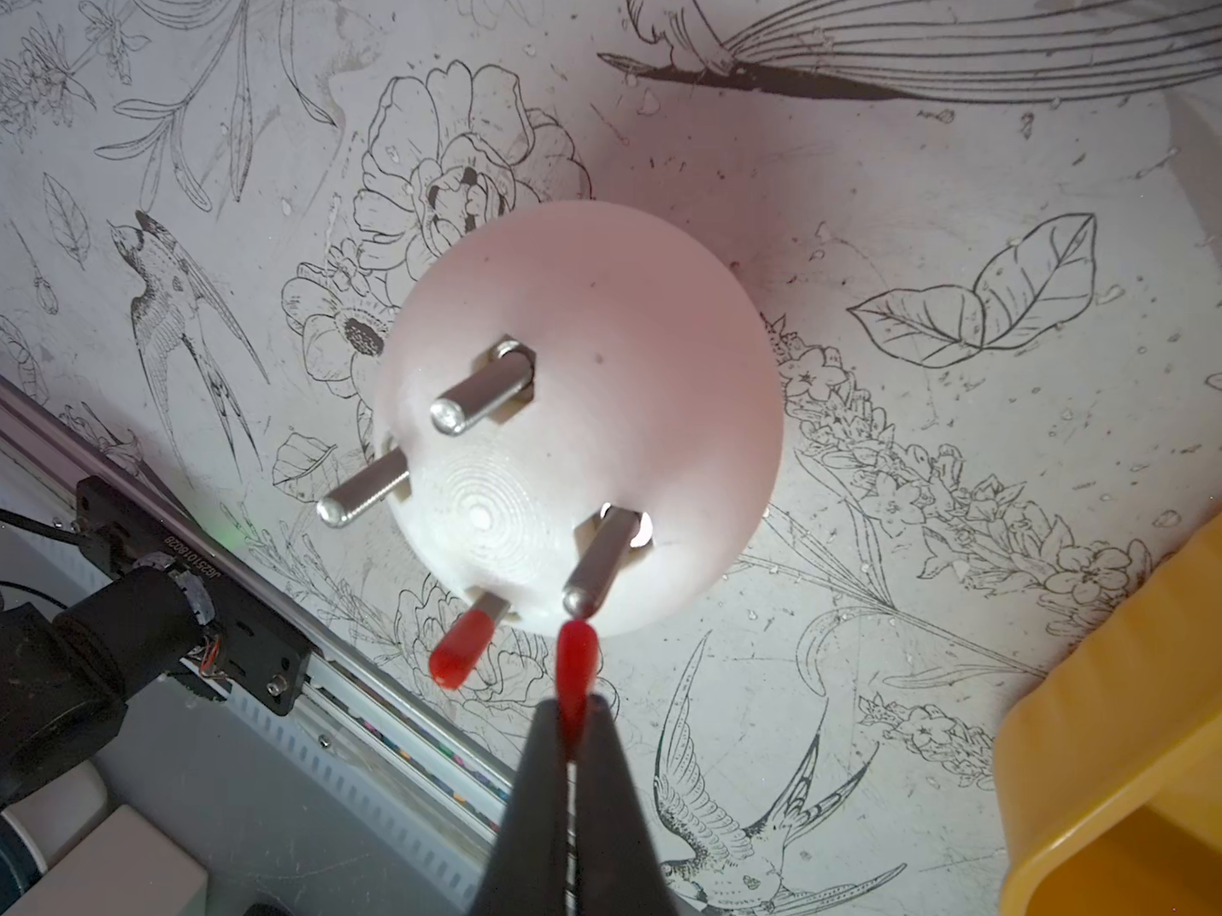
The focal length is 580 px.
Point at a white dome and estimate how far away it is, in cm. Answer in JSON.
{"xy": [588, 320], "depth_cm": 12.3}
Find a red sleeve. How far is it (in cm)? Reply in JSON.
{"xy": [464, 648], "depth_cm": 12.8}
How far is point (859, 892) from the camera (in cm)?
27.1
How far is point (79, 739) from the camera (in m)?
0.309
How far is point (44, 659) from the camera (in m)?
0.300
